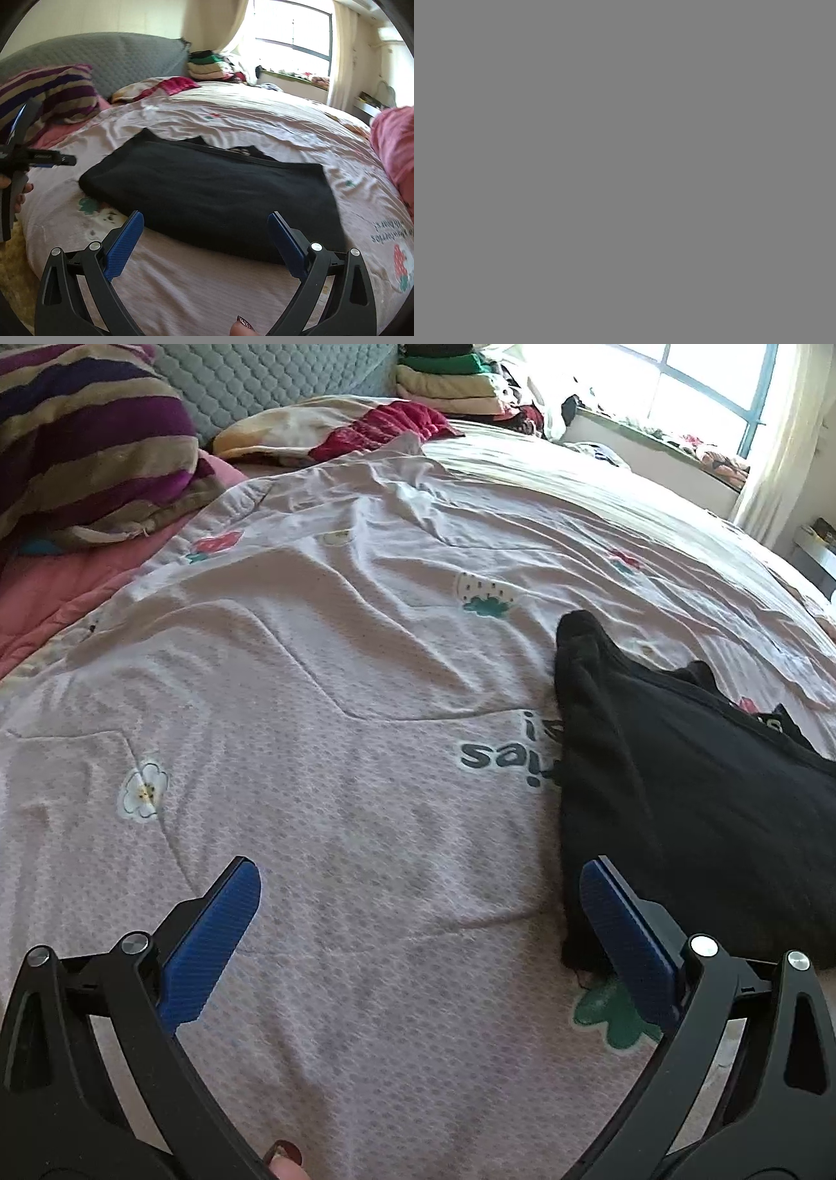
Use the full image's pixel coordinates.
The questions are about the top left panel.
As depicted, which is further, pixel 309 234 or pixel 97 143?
pixel 97 143

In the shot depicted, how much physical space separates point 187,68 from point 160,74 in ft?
1.830

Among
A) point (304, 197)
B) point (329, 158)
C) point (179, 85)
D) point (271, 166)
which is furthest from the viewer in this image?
point (179, 85)

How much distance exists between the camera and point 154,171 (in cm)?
24.9

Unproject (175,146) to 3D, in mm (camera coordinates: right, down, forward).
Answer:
(-66, -52, 342)

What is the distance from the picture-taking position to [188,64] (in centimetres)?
167.3

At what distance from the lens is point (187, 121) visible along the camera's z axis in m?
0.488

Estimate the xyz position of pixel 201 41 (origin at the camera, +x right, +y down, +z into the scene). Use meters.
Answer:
(-0.077, -2.288, 2.161)

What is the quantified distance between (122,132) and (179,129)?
0.190 m

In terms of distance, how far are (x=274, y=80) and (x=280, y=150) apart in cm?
257.9

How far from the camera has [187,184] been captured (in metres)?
0.233

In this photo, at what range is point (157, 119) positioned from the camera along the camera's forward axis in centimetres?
54.4

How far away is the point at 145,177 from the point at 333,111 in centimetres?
148.5

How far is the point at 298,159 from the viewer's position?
1.106 feet

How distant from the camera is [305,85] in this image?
206.1cm

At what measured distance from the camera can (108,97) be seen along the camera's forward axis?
851 millimetres

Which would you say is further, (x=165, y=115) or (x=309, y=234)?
(x=165, y=115)
